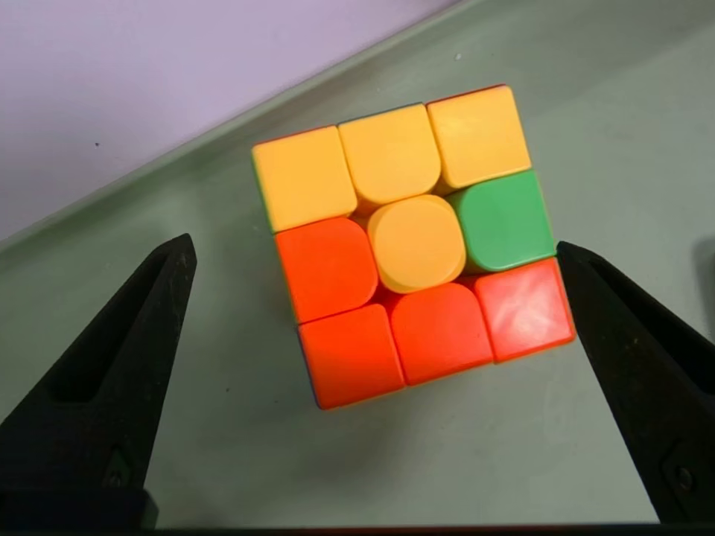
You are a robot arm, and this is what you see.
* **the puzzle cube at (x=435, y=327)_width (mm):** 55
